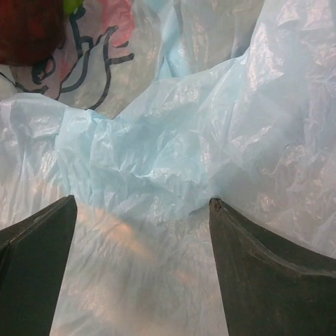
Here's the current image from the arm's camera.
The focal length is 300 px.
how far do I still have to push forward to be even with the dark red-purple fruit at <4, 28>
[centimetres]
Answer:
It's 9.6 centimetres.
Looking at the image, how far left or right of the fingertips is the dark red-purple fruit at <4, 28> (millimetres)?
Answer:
Maybe 82 millimetres left.
